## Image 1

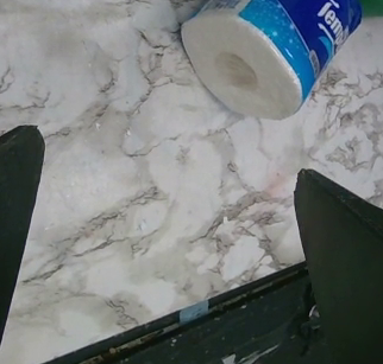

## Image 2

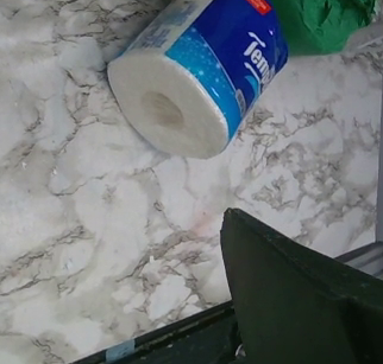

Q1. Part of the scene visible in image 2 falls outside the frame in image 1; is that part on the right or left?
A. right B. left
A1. A

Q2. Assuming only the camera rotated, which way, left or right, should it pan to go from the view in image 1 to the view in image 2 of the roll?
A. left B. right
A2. B

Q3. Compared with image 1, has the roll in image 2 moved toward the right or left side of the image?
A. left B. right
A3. A

